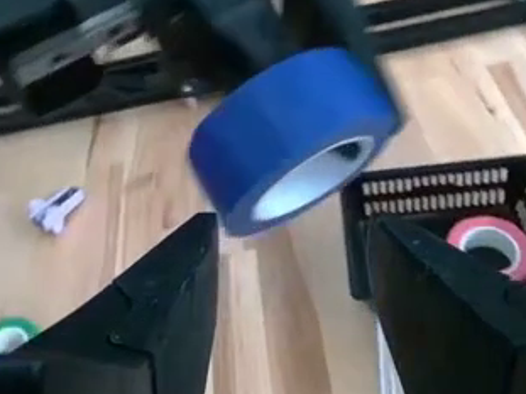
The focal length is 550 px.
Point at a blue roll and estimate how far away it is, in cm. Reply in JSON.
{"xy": [296, 131], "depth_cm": 13.9}
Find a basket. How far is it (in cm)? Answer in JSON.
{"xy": [438, 195], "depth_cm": 46.0}
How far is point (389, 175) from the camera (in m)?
0.45
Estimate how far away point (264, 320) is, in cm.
44.4
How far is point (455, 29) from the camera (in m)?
0.62
